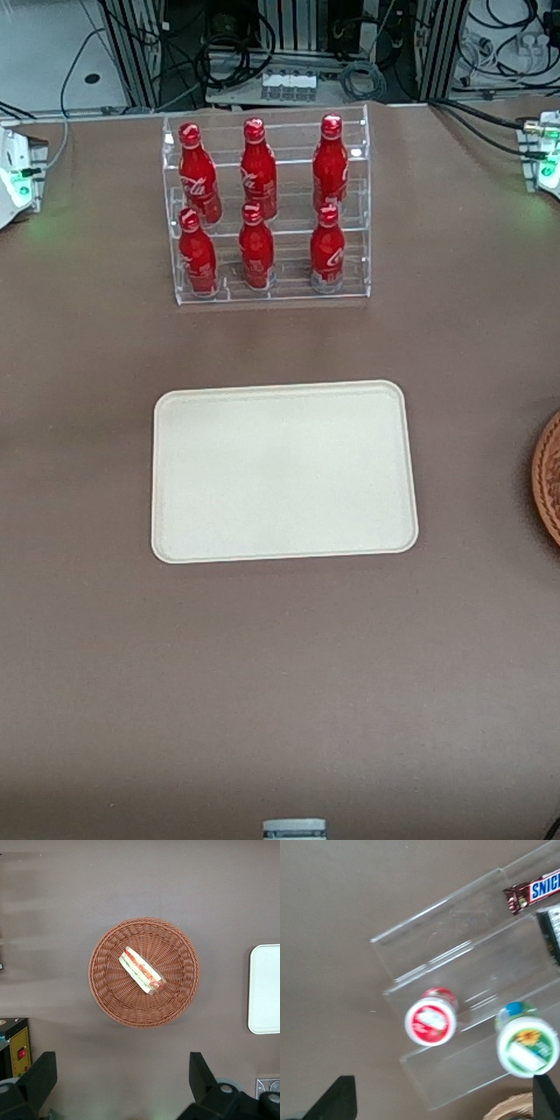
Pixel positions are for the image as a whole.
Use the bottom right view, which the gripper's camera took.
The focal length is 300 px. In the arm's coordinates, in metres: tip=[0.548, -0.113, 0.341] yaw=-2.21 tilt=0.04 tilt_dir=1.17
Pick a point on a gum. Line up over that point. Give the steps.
Gum: pixel (527, 1044)
Spot straight below the gripper: (468, 976)
Offset right in the image ≈ 0.061 m
Offset up in the image ≈ -0.028 m
Image right, in the arm's axes = (cos(yaw), sin(yaw)) = (cos(-2.21), sin(-2.21)) = (-0.597, -0.803)
Image up, in the arm's axes = (-sin(yaw), cos(yaw)) = (0.803, -0.597)
Move = offset right × image right + offset up × image up = 0.061 × (-0.597, -0.803) + (-0.028) × (0.803, -0.597) = (-0.059, -0.032) m
Goal = tip + move = (0.548, -0.113) + (-0.059, -0.032) = (0.489, -0.145) m
Distance to move = √((-0.059)² + (-0.032)²) = 0.067 m
Already lined up (within 0.02 m)? 0.067 ≥ 0.02, so no
